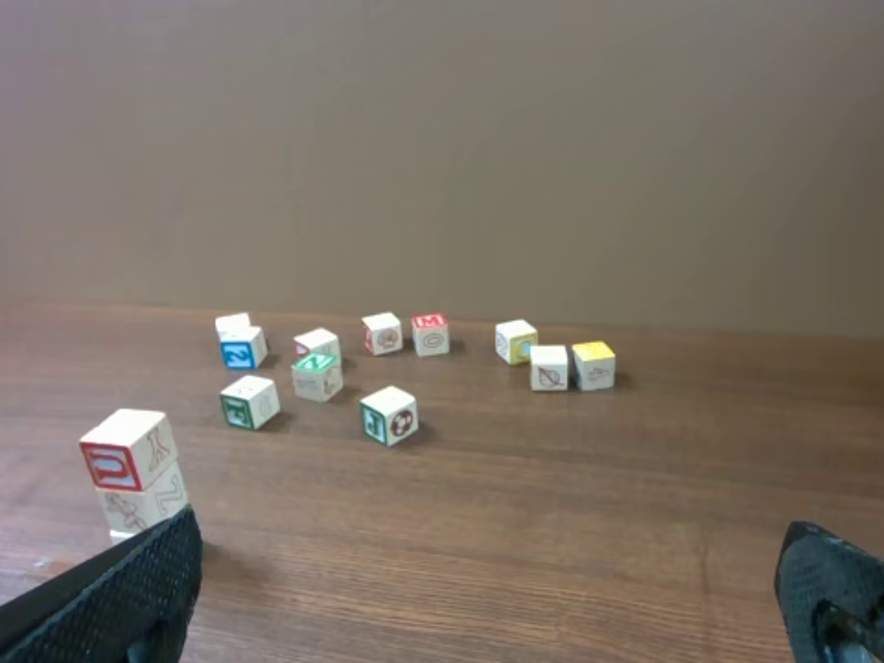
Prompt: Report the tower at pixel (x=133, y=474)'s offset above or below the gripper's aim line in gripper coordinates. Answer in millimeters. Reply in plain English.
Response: The gripper should go 122 millimetres down.

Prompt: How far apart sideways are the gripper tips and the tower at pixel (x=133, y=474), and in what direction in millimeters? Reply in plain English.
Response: I'd say 183 millimetres to the left.

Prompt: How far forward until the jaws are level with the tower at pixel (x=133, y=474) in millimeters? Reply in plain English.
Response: Estimated 172 millimetres.

